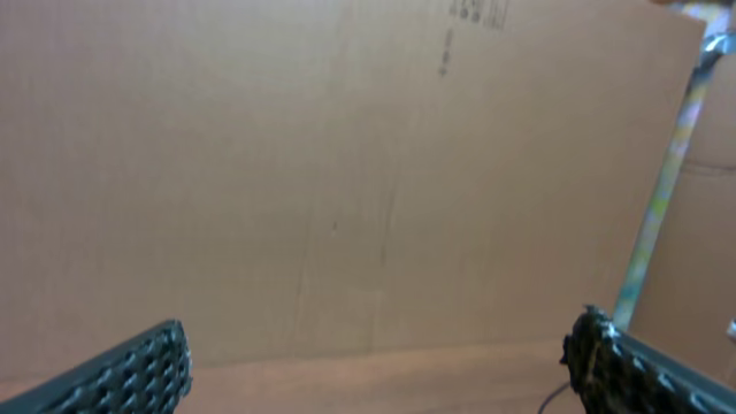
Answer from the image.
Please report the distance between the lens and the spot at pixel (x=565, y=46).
Approximately 0.717 metres
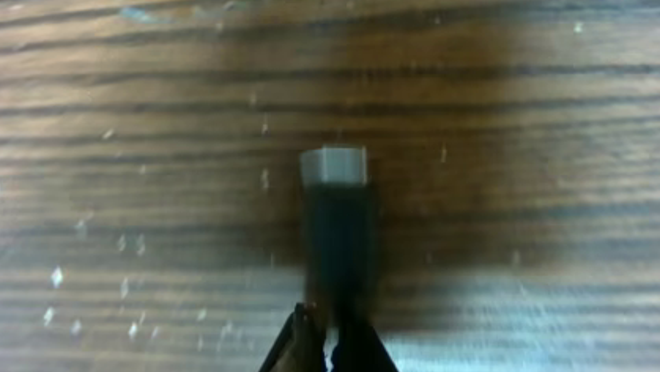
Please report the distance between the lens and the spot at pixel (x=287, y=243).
Approximately 0.100 metres
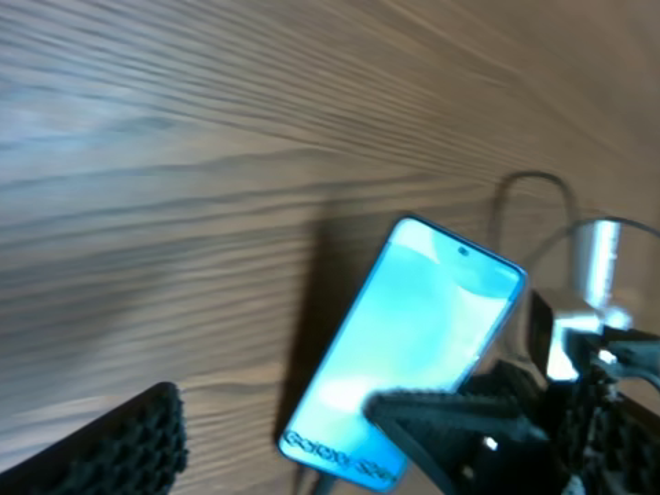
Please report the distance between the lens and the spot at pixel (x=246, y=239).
Approximately 0.228 metres
